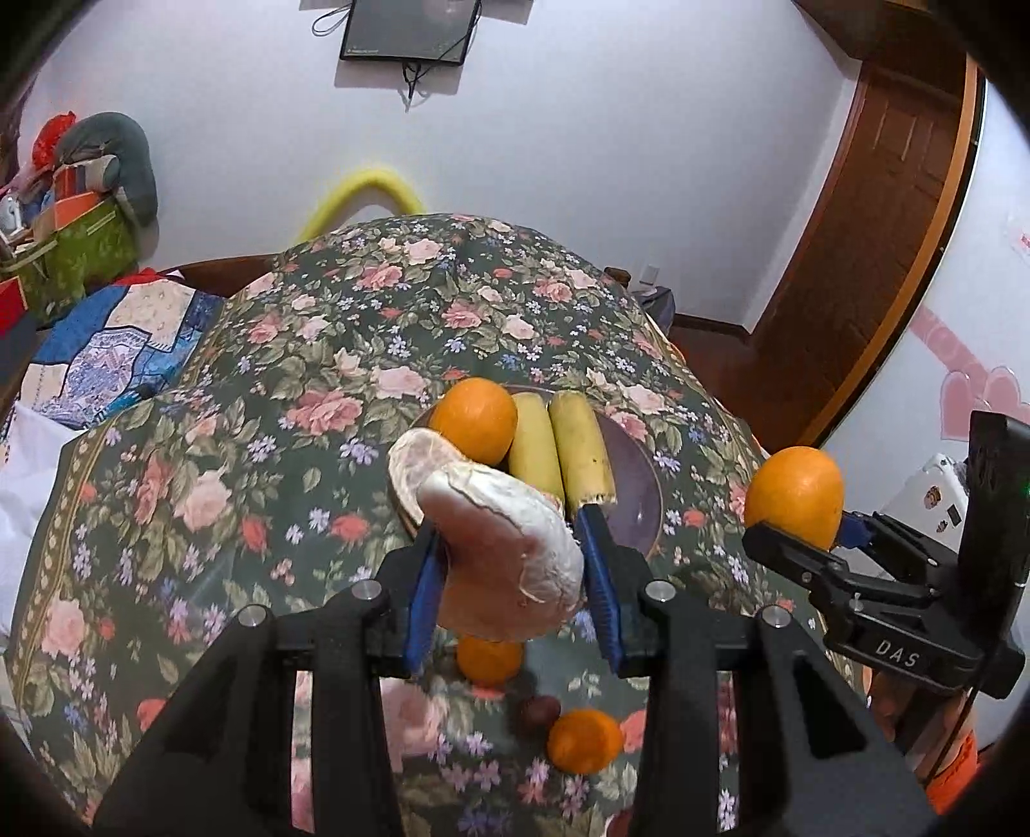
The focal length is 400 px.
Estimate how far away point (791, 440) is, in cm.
159.2
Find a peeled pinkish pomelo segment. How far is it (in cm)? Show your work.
Position in the image: (420, 451)
Edge pixels: (397, 498), (440, 435)
Span in pixels = sqrt((440 - 397)^2 + (498 - 435)^2) = 76 px
Actual span ≈ 4.6 cm
Depth = focal length * actual span / span in pixels = 400 * 4.6 / 76 = 24.2 cm
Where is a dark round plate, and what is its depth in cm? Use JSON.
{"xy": [635, 518], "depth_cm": 27.4}
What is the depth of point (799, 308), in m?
1.722
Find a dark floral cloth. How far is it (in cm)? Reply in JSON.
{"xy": [241, 487], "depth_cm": 20.7}
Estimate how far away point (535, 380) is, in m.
0.410
